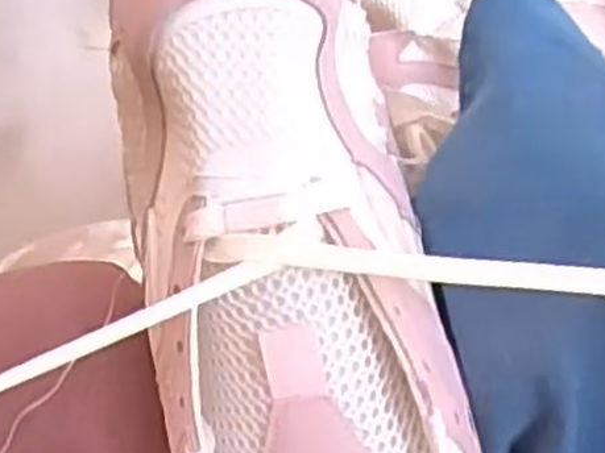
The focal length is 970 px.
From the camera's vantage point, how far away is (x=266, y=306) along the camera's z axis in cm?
25.7

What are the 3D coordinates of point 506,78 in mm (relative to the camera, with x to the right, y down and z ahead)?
(69, -50, 338)

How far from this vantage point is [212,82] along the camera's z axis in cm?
25.7

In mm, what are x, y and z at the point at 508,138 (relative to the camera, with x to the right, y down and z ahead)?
(66, -28, 321)

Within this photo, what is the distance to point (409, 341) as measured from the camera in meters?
0.263

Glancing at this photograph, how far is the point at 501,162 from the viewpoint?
31.9 cm

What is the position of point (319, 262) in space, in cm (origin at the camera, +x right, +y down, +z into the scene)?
(0.4, 1.0, 26.0)

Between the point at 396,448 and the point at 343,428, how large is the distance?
0.056 ft

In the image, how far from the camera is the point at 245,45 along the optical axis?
25.5cm

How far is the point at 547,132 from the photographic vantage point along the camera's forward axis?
31.6cm

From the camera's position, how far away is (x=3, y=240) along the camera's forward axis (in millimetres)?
709

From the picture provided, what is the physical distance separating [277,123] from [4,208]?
506 mm

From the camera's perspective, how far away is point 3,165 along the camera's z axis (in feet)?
2.360

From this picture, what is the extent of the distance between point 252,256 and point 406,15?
32.6 cm

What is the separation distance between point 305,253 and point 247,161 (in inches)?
1.14

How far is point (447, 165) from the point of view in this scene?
0.333 metres

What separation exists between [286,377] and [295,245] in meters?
0.035

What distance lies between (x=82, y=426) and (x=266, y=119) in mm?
108
